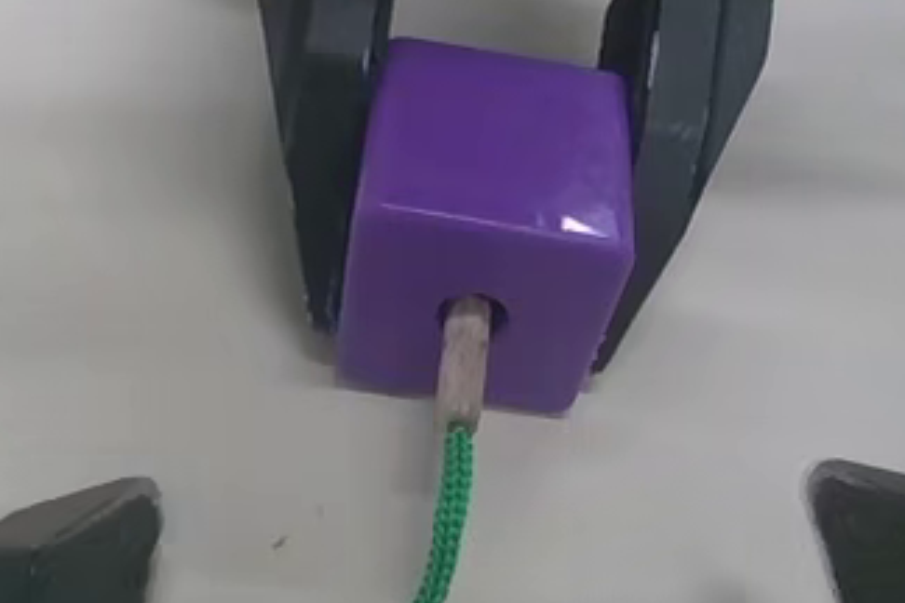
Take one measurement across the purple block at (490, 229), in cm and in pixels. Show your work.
Actual span ≈ 2.7 cm
Edges: (355, 208), (633, 253)
Apparent span = √((633 - 355)² + (253 - 208)²) = 282 px
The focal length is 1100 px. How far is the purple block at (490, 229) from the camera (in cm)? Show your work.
Distance = focal length × actual span / apparent span = 1100 × 2.7 / 282 = 10.5 cm
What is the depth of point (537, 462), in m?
0.119
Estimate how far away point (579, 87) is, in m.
0.120
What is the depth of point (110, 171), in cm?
13.9
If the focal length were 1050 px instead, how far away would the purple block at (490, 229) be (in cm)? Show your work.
Distance = focal length × actual span / apparent span = 1050 × 2.7 / 282 = 10.1 cm
